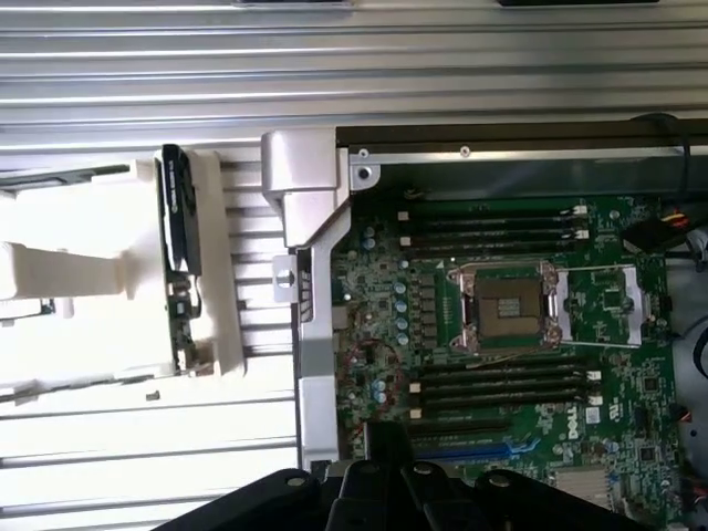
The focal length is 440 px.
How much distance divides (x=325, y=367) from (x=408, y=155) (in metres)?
0.11

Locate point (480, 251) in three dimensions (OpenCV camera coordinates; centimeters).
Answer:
(10.8, -1.6, 37.0)

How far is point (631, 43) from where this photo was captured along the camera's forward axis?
0.40 meters

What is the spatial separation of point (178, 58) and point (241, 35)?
5.8cm

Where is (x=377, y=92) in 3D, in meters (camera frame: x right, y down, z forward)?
(0.022, -0.158, 0.385)

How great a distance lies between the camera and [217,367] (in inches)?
13.00

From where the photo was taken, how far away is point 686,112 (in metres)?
0.40

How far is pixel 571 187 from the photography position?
33.8 centimetres

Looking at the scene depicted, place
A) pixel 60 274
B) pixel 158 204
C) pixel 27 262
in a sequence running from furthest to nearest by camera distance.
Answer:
pixel 158 204, pixel 60 274, pixel 27 262

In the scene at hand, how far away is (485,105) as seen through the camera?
0.39m

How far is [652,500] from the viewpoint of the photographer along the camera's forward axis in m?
0.37

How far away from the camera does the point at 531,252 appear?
0.37 meters

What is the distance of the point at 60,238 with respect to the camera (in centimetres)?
35.5

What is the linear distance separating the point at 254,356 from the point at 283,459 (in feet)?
0.29

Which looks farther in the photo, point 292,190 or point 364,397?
point 364,397

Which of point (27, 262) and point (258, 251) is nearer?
point (27, 262)

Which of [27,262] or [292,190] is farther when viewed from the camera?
[27,262]

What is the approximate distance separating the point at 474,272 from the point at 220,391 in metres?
0.24

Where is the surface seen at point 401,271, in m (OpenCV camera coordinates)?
(0.040, 0.001, 0.365)

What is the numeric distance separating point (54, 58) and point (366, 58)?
10.61 inches

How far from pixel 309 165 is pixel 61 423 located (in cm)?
32.0

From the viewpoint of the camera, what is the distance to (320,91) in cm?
38.2

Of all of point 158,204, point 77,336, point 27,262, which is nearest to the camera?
point 27,262
